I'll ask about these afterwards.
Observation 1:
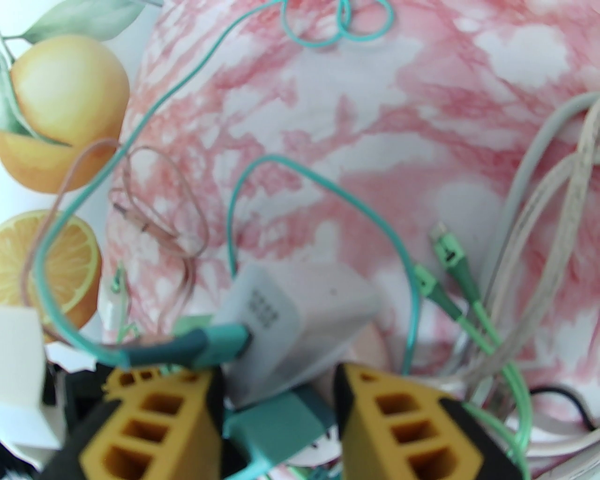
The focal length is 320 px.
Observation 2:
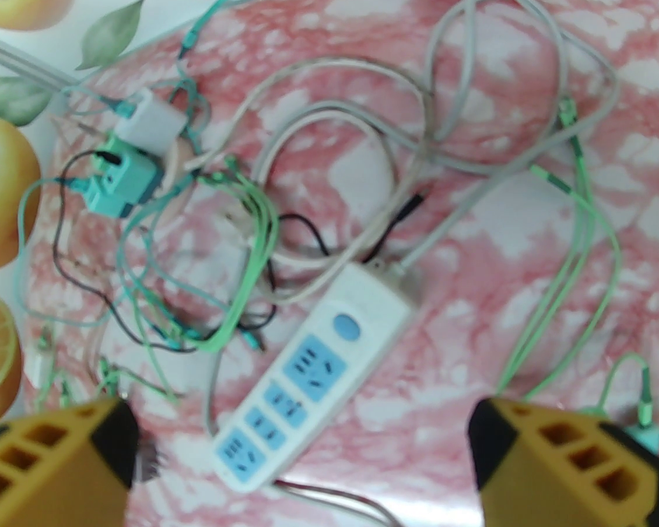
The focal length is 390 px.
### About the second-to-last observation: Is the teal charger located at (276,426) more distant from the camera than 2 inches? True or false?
True.

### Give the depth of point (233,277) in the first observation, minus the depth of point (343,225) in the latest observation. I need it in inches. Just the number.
-2.5

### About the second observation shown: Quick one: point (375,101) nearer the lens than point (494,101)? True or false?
False.

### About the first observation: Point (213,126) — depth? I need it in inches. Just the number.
9.6

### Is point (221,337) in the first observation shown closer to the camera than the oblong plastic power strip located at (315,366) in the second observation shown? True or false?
True.

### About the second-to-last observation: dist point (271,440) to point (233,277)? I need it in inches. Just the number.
5.3

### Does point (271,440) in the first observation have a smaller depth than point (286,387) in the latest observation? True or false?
True.

